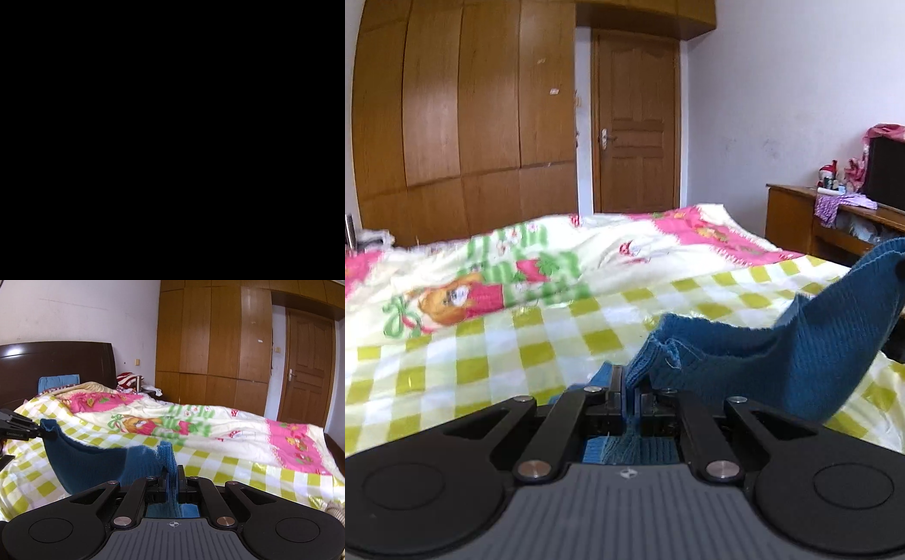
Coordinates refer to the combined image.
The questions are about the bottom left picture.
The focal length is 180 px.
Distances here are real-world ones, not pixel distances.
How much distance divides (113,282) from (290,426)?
2284 millimetres

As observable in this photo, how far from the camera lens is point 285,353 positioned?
220.2cm

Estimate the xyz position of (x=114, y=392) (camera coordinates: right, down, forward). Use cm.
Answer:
(-57.0, -27.6, 164.2)

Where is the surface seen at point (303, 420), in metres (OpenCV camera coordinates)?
(2.139, -0.013, 2.294)

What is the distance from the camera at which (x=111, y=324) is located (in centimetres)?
173.0

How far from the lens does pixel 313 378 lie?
6.755 ft

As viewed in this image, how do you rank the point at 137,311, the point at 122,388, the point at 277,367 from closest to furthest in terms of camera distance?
the point at 122,388 → the point at 137,311 → the point at 277,367

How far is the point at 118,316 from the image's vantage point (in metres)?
1.779

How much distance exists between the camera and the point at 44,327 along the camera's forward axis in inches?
41.40

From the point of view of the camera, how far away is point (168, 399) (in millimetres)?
2737

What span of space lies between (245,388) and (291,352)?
109.4cm

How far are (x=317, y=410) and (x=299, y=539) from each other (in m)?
3.122

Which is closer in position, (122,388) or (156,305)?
(122,388)

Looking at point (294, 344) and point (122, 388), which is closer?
point (122, 388)

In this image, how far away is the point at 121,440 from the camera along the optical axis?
0.758 metres

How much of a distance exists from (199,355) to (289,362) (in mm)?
1455

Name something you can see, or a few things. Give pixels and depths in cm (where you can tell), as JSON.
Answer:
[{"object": "blue garment", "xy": [91, 465]}, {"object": "pink cartoon quilt", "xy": [198, 425], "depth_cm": 99.2}, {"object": "dark headboard", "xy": [45, 363], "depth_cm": 108.0}, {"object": "phone", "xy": [1, 465]}]

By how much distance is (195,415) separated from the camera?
3.769 ft
